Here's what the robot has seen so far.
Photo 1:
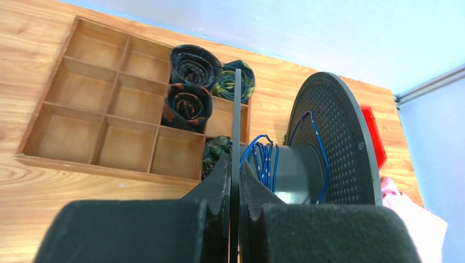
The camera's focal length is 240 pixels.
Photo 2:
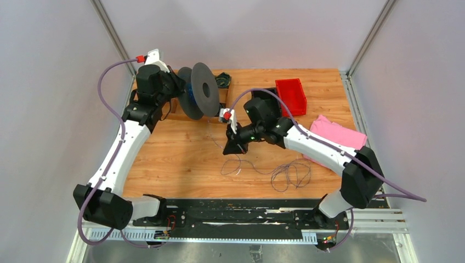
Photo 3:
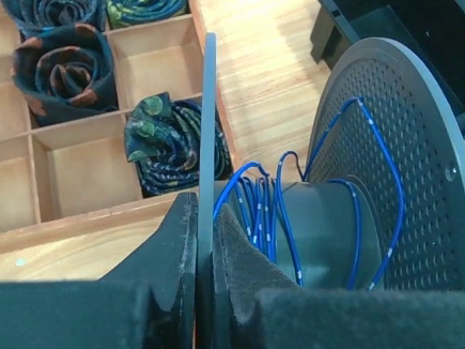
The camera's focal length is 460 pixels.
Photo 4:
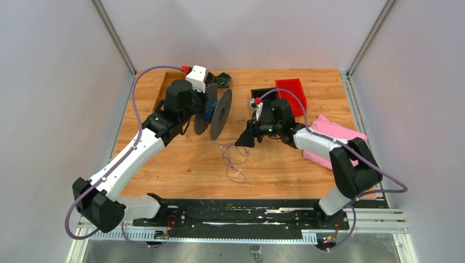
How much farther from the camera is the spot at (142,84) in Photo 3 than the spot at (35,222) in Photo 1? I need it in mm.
124
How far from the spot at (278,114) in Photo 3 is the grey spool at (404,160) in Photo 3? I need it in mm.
319
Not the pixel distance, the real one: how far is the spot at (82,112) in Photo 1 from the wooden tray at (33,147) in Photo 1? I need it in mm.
84
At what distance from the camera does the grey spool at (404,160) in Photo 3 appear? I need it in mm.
148
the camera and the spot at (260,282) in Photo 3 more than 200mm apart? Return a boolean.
False
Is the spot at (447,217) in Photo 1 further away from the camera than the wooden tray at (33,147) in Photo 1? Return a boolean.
True
